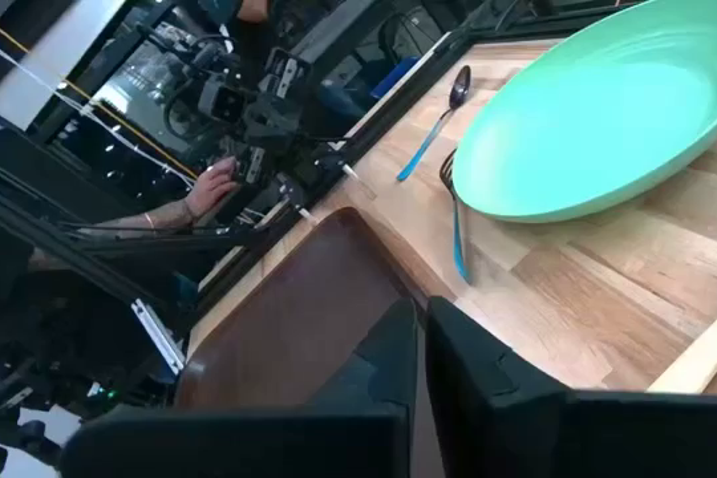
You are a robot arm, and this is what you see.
**If the photo were a map with north at the top, would the knife at <688, 376> be south of the fork at <457, 251>?**
Yes

**Which side of the fork at <457, 251>, right or left as the camera sees it, would you poke so that it slides farther from the knife at <688, 376>?**
Right

**Put a dot at the midpoint of the knife at <688, 376> and the fork at <457, 251>: is the knife at <688, 376> to the dot's right or left?**
Right

**Does `assert z(the fork at <457, 251>) >= z(the knife at <688, 376>)` pass, with z the distance along the camera's optical axis?**
Yes

**Were the photo printed and hung upside down on a wall, which of the knife at <688, 376> or the fork at <457, 251> would be seen nearer the ceiling?**
The knife

